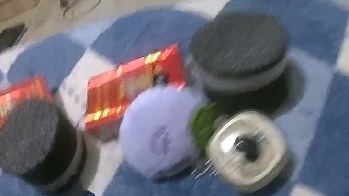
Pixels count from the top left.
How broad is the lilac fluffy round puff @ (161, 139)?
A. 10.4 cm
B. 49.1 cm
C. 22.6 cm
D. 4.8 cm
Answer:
D
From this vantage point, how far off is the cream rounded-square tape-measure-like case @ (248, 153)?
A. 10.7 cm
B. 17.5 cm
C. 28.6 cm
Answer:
B
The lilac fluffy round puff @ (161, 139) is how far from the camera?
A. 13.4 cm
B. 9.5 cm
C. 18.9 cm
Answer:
C
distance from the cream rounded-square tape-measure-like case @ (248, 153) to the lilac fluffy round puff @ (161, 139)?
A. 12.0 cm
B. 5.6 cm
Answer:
B
